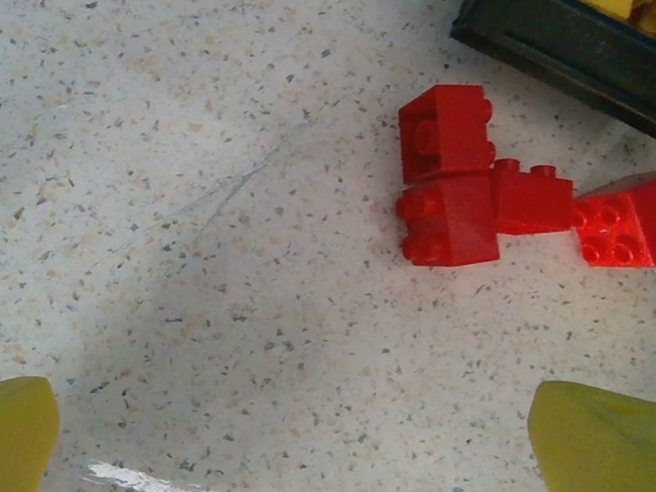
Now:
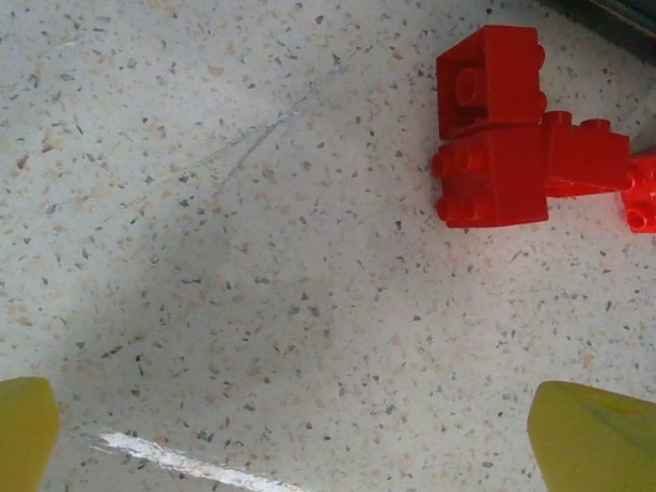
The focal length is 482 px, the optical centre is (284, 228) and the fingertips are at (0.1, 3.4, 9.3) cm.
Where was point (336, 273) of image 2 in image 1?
[308, 309]
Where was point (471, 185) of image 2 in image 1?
[429, 227]
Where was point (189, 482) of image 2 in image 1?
out of view
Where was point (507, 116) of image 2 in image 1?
[458, 165]
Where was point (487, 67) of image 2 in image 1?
[439, 121]
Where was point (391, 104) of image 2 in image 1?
[357, 152]
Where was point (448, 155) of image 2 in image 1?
[409, 199]
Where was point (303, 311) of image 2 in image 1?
[279, 346]
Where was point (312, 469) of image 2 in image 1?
out of view
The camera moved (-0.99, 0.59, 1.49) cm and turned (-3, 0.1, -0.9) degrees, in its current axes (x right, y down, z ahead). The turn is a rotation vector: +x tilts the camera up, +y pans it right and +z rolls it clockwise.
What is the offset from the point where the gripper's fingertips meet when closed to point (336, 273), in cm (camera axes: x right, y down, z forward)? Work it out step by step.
In image 1: (308, 309)
Lens distortion: small
Without the rotation = (308, 309) rotated by (3, -0.1, 0.9) degrees = (306, 284)
Parallax in x = 306 - 336 = -30 px
Pixels from centre = 306 - 284 = 22 px
Depth = (focal length * move right - pixels from centre * move ahead) / parallax = (482 * (-0.99) - 22 * 1.49) / (-30) = (-477.18 - 32.78) / (-30) = -509.96 / (-30) = 17.0 cm
Right of the camera = (x - centre x) * depth / focal length = (336 - 284) * 17.0 / 482 = 1.8 cm
Down from the camera = (y - centre y) * depth / focal length = (273 - 228) * 17.0 / 482 = 1.6 cm
From the fingertips = (right, down, depth) - fingertips = (1.8, 1.6, 17.0) - (0.1, 3.4, 9.3) = (1.7, -1.8, 7.7) cm
Between the fingers? no
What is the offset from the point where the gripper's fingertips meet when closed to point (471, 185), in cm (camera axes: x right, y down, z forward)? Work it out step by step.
In image 1: (429, 227)
Lens distortion: small
Without the rotation = (429, 227) rotated by (3, -0.1, 0.9) degrees = (428, 204)
Parallax in x = 428 - 471 = -43 px
Pixels from centre = 428 - 284 = 144 px
Depth = (focal length * move right - pixels from centre * move ahead) / parallax = (482 * (-0.99) - 144 * 1.49) / (-43) = (-477.18 - 214.56) / (-43) = -691.74 / (-43) = 16.1 cm
Right of the camera = (x - centre x) * depth / focal length = (471 - 284) * 16.1 / 482 = 6.2 cm
Down from the camera = (y - centre y) * depth / focal length = (185 - 228) * 16.1 / 482 = -1.4 cm
From the fingertips = (right, down, depth) - fingertips = (6.2, -1.4, 16.1) - (0.1, 3.4, 9.3) = (6.1, -4.8, 6.8) cm
Between the fingers? no
